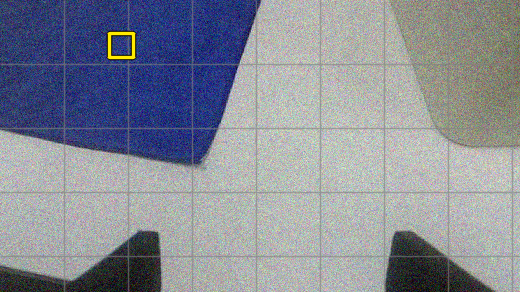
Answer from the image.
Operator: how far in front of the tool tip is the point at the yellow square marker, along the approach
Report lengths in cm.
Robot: 36.7 cm
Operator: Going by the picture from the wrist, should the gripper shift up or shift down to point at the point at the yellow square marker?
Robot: Up
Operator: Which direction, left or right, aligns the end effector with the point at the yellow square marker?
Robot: Left
